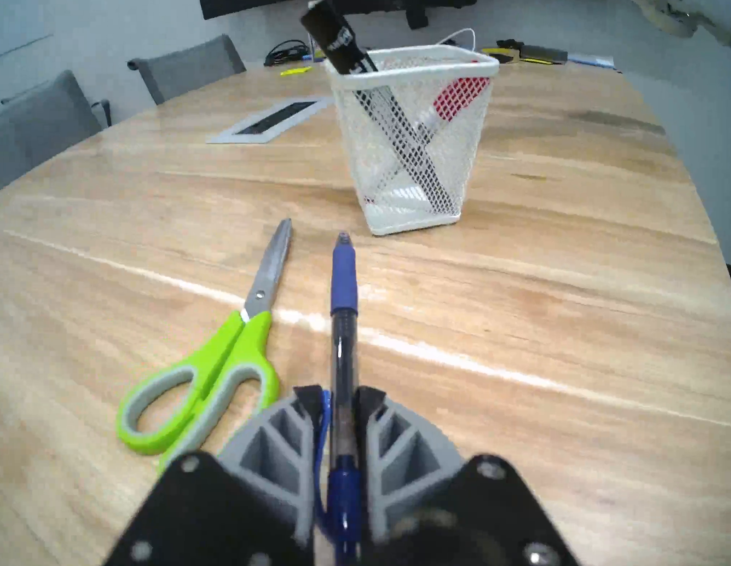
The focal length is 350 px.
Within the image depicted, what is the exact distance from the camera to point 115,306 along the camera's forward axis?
22.6 centimetres

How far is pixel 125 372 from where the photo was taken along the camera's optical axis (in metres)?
0.180

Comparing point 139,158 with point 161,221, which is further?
point 139,158

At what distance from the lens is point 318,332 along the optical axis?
0.193m

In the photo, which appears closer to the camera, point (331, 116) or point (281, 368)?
point (281, 368)

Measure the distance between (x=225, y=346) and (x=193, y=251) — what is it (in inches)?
5.03

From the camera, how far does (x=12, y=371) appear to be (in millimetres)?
184

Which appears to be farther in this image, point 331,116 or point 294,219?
point 331,116

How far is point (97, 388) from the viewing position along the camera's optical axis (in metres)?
0.172

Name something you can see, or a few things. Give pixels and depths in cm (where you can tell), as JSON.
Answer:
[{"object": "white mesh pen holder", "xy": [414, 146]}, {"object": "red-capped marker", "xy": [457, 96], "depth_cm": 20.0}, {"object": "green-handled scissors", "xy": [226, 360], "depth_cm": 16.9}, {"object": "black marker", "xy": [334, 38], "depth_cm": 16.7}, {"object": "slim blue pen", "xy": [343, 307], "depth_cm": 14.8}]

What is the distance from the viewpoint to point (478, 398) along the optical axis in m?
0.156

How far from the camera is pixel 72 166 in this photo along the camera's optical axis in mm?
550

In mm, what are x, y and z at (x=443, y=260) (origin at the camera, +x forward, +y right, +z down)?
(235, 52, -15)

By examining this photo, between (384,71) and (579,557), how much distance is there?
0.230 m

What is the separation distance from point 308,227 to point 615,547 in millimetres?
265

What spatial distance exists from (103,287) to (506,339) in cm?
28.4

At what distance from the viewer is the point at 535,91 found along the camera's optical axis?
0.578m

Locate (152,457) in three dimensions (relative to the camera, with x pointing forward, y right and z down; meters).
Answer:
(0.141, -0.096, 0.079)
